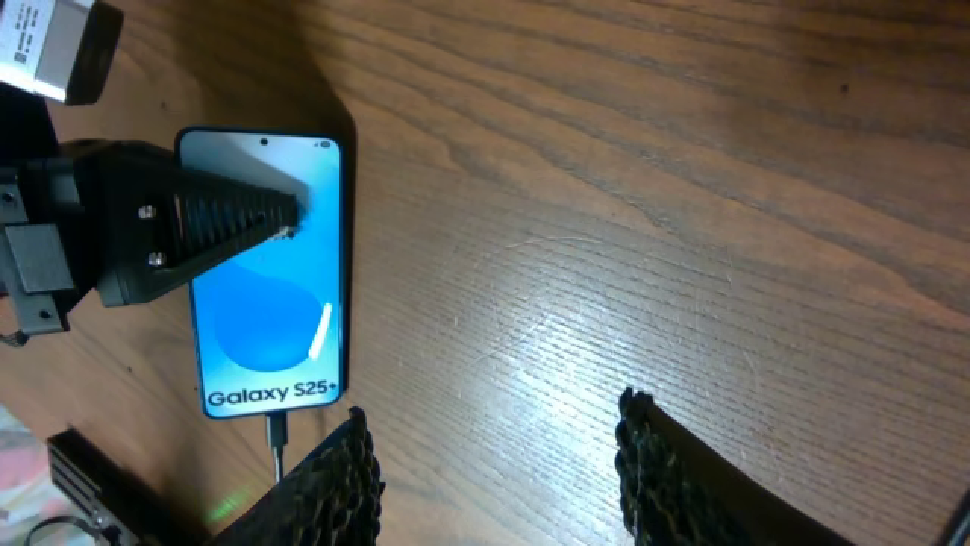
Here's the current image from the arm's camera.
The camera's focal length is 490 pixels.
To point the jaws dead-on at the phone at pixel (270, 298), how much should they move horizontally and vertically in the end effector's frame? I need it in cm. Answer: 11.1 centimeters to the left / 4.9 centimeters down.
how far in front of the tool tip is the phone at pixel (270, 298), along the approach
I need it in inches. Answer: 6.1 inches.
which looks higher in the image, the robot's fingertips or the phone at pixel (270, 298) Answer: The phone at pixel (270, 298).
